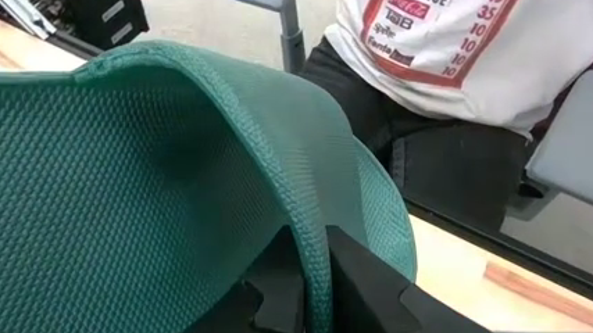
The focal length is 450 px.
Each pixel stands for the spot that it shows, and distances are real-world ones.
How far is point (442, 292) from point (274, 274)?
31.8 cm

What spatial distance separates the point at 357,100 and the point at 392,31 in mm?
138

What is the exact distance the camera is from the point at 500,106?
0.746 meters

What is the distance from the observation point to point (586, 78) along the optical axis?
0.708 metres

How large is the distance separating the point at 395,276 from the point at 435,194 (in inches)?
27.37

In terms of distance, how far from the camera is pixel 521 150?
80.0 cm

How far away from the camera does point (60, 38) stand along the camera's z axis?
521mm

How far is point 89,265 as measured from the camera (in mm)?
120

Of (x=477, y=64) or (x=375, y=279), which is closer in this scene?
(x=375, y=279)

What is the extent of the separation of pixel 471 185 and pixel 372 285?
721 millimetres

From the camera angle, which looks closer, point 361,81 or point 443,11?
point 443,11

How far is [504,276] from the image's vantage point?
0.370m

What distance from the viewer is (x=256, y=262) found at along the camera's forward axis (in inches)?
3.25

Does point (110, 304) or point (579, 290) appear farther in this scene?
point (579, 290)

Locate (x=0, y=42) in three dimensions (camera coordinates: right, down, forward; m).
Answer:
(-0.369, -0.155, 0.535)

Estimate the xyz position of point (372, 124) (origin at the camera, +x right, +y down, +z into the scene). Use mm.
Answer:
(135, -76, 820)

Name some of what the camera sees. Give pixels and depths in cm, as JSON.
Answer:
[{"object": "white printed shirt", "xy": [472, 10], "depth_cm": 63.9}]

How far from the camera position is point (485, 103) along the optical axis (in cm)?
74.6
